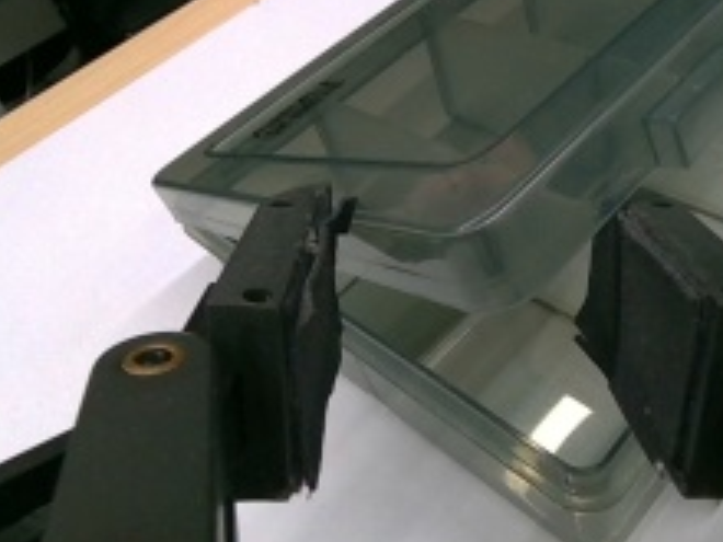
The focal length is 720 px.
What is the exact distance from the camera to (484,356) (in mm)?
176

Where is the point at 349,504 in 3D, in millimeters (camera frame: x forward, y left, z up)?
(162, 2, -52)

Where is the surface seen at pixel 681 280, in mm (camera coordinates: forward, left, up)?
(79, -37, -1)

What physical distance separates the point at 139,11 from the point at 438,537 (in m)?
1.065

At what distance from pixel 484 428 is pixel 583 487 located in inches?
0.72

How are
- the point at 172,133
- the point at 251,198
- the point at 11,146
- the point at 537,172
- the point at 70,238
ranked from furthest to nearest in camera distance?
1. the point at 11,146
2. the point at 172,133
3. the point at 70,238
4. the point at 251,198
5. the point at 537,172

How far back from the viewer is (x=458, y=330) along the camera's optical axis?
0.600 feet

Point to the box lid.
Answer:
[576,31]

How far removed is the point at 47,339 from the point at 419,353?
0.408 ft

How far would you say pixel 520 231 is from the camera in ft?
0.328

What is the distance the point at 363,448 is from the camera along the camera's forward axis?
17.0cm

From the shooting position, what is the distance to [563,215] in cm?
10.5

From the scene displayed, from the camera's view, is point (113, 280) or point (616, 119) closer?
point (616, 119)

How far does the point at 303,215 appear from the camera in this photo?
0.103m

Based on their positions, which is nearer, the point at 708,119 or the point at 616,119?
the point at 616,119

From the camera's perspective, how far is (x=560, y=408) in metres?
0.160

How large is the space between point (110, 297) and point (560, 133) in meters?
0.176

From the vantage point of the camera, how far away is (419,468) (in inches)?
6.41
